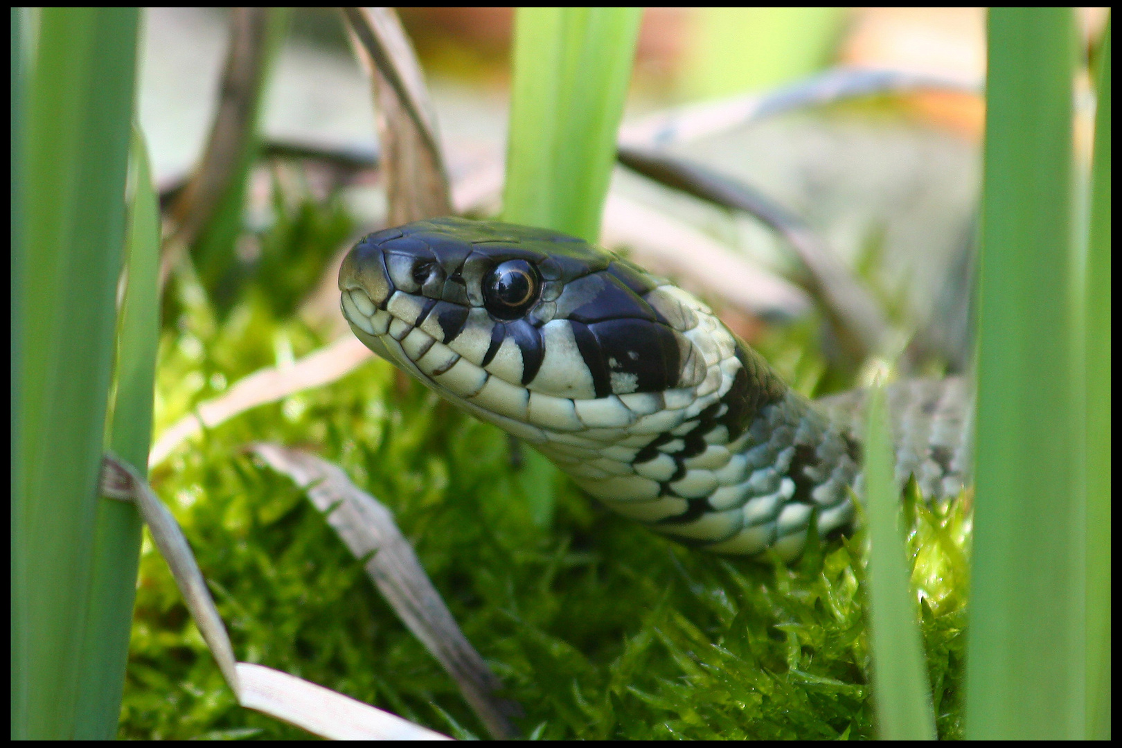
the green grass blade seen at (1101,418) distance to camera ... 10.9cm
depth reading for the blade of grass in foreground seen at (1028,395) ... 10.1cm
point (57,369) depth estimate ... 11.0cm
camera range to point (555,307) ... 14.9cm
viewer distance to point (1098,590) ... 10.9cm
